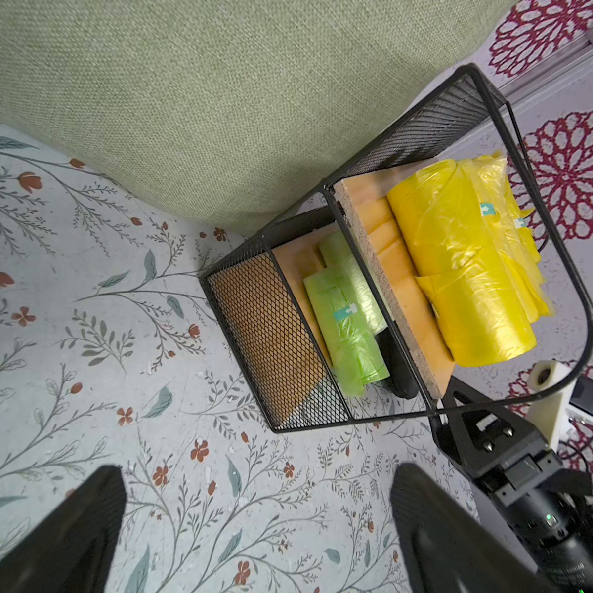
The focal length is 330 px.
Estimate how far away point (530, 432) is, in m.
0.278
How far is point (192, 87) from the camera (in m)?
0.186
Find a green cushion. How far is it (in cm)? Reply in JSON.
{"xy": [215, 102], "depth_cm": 19.5}
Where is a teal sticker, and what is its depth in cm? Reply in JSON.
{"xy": [350, 310], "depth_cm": 24.5}
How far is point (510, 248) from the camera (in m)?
0.268
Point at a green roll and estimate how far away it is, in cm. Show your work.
Location: (360, 367)
Opposite edges: (325, 340), (366, 322)
Size in pixels = √((366 − 325)² + (340 − 322)²) = 45 px
Physical size ≈ 3.3 cm
Distance = focal length × physical size ÷ size in pixels = 330 × 3.3 ÷ 45 = 24.2 cm
